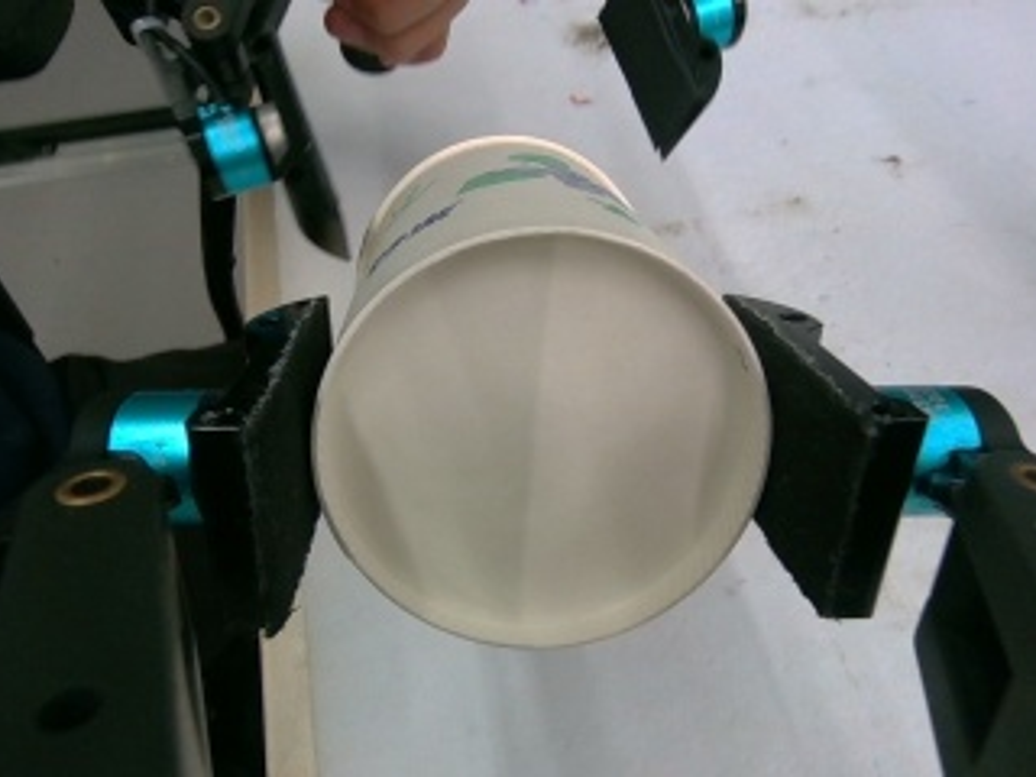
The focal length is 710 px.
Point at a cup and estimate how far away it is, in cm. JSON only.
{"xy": [545, 422], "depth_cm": 8.3}
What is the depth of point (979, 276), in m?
0.255
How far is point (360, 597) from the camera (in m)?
0.206
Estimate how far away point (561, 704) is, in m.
0.186
